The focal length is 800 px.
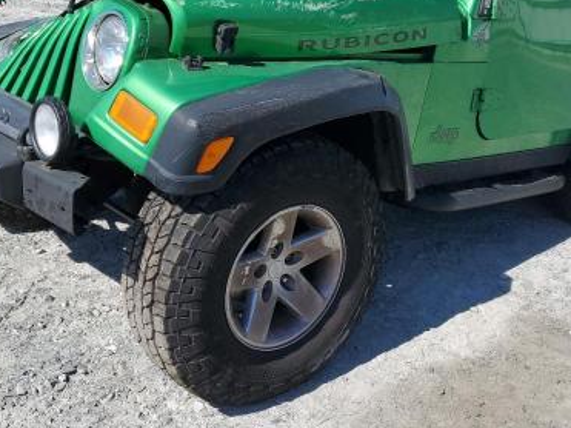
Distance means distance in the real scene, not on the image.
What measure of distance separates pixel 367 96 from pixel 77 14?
1.19 meters

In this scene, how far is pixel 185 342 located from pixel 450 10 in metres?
1.82

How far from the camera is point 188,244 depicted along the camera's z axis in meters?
2.67

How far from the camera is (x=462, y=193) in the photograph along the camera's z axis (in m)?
3.86

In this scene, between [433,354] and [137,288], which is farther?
[433,354]

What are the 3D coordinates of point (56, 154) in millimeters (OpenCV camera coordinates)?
(-769, -201, 2733)

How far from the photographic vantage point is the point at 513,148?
413 cm

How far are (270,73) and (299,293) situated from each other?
33.7 inches

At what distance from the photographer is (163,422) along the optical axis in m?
2.94

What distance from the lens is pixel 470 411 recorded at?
10.1ft

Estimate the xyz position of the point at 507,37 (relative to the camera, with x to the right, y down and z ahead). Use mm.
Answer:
(1052, -836, 3729)

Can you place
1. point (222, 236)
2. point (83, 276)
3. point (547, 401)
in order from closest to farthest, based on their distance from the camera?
1. point (222, 236)
2. point (547, 401)
3. point (83, 276)

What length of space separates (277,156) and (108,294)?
134 centimetres

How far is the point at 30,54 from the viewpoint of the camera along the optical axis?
3.28m

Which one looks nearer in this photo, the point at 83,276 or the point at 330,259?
the point at 330,259

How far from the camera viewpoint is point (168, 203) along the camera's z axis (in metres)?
2.73

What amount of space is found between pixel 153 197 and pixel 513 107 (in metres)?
2.02

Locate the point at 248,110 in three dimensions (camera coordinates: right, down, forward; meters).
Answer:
(-0.12, -0.34, 2.58)

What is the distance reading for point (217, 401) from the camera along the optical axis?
2.96 meters

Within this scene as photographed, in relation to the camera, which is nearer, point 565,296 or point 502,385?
point 502,385

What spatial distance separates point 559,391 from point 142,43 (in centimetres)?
212

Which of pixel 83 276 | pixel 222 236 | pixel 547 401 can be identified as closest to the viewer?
pixel 222 236

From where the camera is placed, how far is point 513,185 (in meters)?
4.15
